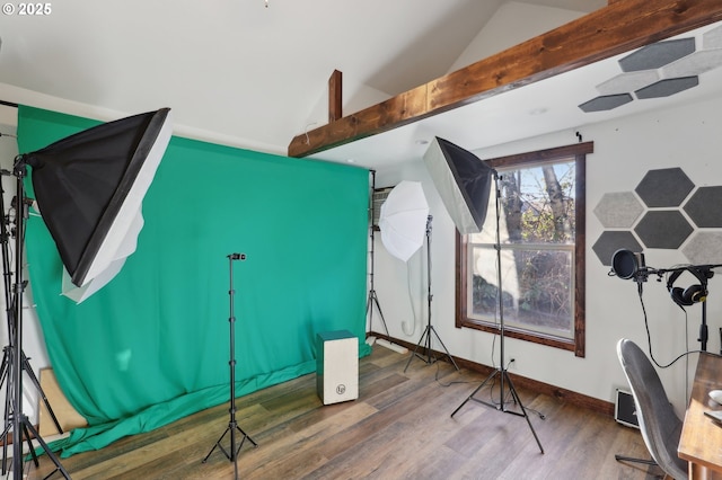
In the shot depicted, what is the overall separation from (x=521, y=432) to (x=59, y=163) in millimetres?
3273

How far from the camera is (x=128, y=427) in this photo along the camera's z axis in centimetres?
235

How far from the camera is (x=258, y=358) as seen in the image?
321 centimetres

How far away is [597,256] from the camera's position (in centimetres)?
265

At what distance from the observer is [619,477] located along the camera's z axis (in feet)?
6.38

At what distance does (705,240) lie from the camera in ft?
7.22

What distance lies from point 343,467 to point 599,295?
236 centimetres

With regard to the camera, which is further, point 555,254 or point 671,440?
point 555,254

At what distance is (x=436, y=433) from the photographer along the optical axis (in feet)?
7.86

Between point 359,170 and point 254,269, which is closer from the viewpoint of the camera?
point 254,269

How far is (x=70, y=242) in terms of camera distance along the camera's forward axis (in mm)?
1430

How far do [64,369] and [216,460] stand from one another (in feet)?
4.12

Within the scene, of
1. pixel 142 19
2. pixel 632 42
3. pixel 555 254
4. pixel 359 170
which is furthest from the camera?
pixel 359 170

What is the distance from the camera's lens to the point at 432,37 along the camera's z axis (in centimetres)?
309

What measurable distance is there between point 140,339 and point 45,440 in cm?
78

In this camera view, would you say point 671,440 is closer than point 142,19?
Yes

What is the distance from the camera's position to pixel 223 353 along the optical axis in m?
2.98

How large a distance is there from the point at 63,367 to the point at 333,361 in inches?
75.9

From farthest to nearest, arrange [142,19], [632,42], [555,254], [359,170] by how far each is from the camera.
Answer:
[359,170] > [555,254] > [142,19] > [632,42]

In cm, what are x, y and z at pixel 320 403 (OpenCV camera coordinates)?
(-35, 144, 282)

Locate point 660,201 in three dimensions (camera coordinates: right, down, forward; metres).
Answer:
(2.20, -0.29, 2.36)

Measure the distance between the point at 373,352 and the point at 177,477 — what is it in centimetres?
242

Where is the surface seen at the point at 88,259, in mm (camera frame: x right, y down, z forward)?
(-1193, 86, 1410)
